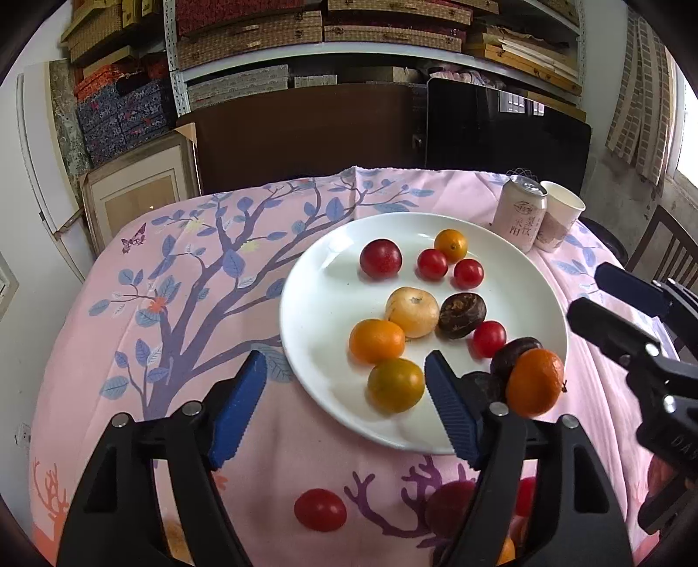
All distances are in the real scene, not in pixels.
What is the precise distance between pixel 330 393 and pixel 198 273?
21.9cm

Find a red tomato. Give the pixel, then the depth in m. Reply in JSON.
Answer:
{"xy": [321, 509], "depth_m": 0.111}

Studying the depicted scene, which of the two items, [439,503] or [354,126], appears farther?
[354,126]

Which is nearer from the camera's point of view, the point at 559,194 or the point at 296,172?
the point at 559,194

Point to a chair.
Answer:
(672, 253)

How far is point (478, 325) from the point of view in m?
0.197

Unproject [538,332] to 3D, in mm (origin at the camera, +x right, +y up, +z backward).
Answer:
(177, -41, -197)

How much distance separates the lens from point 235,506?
0.125 metres

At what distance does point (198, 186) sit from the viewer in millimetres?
831

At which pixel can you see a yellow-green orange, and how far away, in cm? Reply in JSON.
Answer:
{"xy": [396, 385], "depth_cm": 15.4}

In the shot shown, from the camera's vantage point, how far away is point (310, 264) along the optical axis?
250 mm

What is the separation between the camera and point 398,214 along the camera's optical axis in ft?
0.976

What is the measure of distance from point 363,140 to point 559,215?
80.9 centimetres

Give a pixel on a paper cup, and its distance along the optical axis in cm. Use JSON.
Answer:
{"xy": [559, 216], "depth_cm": 25.4}

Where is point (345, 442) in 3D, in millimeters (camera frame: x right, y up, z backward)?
(0, -106, -162)

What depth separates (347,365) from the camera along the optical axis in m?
0.200

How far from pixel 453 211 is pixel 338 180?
19.1 cm

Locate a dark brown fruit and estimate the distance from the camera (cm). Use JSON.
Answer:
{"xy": [461, 309], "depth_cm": 20.1}

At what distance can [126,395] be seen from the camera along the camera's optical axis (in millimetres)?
175

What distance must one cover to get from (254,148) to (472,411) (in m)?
1.028

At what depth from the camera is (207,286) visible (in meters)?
0.267

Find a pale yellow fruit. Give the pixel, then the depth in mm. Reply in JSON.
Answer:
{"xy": [412, 308], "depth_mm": 197}

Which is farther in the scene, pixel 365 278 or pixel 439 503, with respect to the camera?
pixel 365 278
